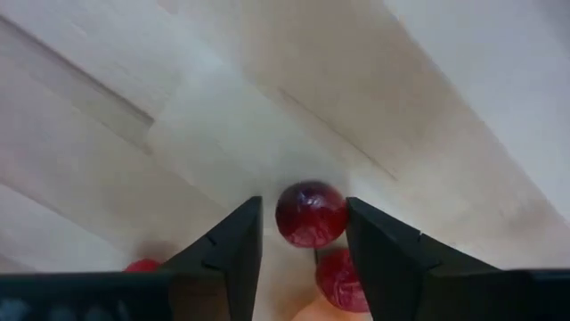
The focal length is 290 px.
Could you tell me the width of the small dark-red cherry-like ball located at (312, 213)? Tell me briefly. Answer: Roughly 25 mm.
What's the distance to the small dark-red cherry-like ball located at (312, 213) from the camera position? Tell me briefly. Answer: Around 96 mm.
